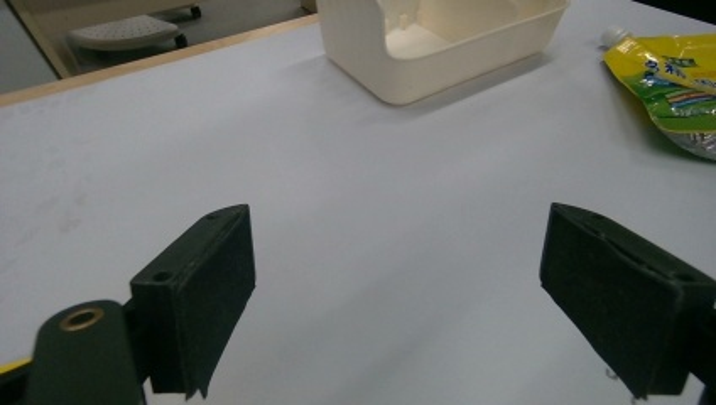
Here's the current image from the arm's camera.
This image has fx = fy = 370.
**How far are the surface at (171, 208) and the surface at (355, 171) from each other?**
0.127 metres

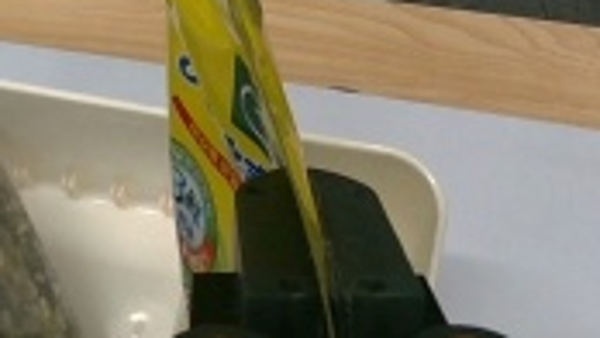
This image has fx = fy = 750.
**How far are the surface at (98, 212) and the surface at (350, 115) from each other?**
0.135 metres

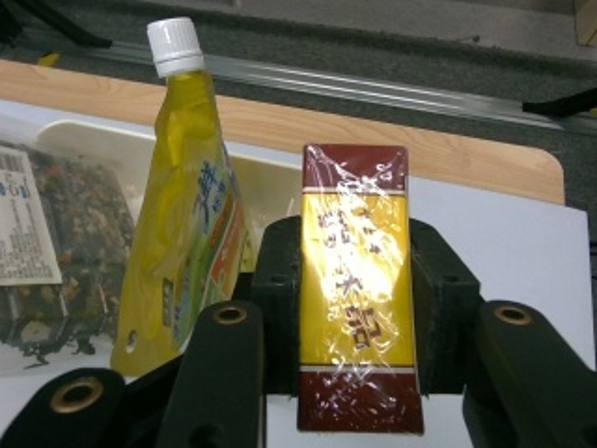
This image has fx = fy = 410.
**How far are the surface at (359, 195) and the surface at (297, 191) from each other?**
0.203 metres

